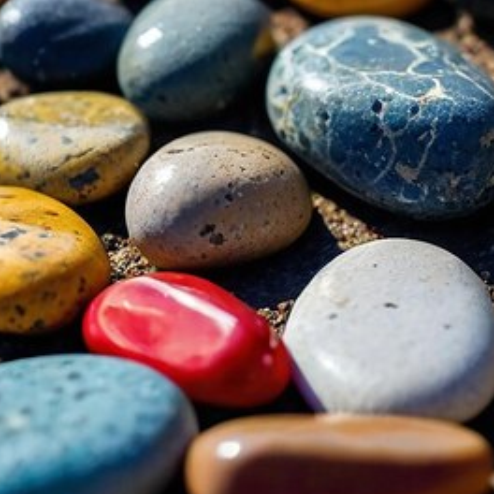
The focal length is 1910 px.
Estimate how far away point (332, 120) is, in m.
0.24
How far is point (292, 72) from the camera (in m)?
0.25
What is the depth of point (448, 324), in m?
0.22
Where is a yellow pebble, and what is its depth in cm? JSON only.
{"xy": [4, 259], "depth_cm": 22.4}
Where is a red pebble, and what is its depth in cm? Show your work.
Location: (191, 337)
Edge pixels: (92, 300), (289, 377)
Apparent size = sqrt((289 - 92)^2 + (377 - 300)^2) = 212 px
Physical size ≈ 2.4 cm
Distance = focal length * physical size / apparent size = 1910 * 2.4 / 212 = 21.6 cm
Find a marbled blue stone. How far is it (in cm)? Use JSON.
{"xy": [15, 461], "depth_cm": 19.8}
